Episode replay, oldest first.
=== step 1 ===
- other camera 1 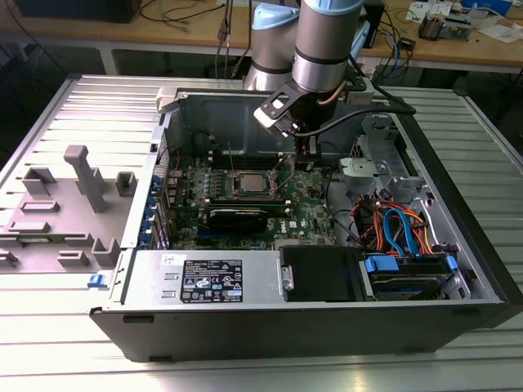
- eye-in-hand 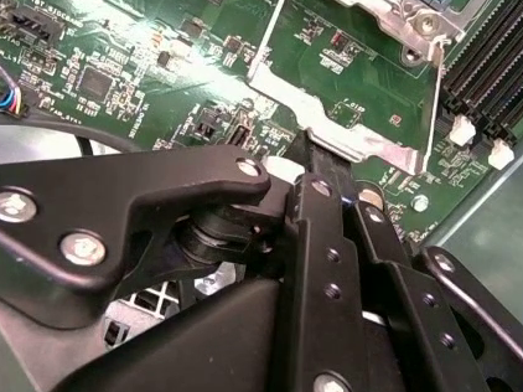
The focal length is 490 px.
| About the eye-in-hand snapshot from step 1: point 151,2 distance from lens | 17.8 cm |
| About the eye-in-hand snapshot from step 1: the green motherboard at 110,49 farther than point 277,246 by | 7.8 cm |
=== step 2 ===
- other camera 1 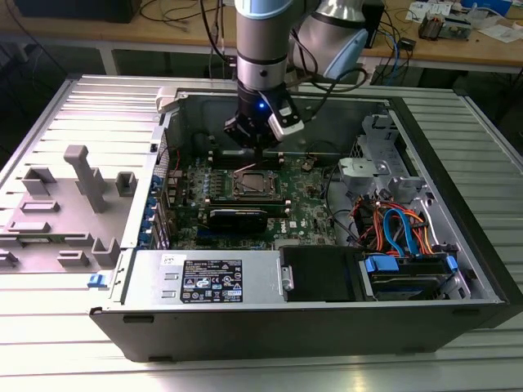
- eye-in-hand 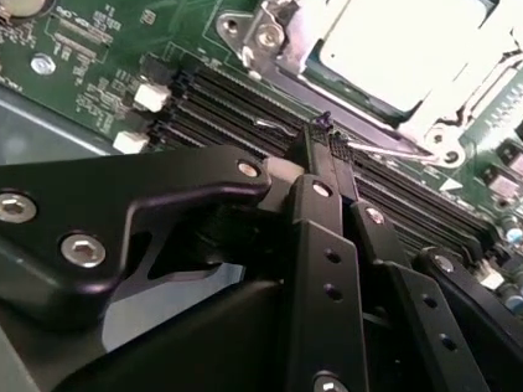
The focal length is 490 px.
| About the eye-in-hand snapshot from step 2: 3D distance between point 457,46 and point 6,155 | 15.2 cm |
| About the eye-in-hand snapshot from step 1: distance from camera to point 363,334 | 7.7 cm |
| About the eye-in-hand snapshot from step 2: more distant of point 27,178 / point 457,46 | Point 457,46 |
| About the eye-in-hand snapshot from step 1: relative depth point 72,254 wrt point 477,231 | -13.8 cm |
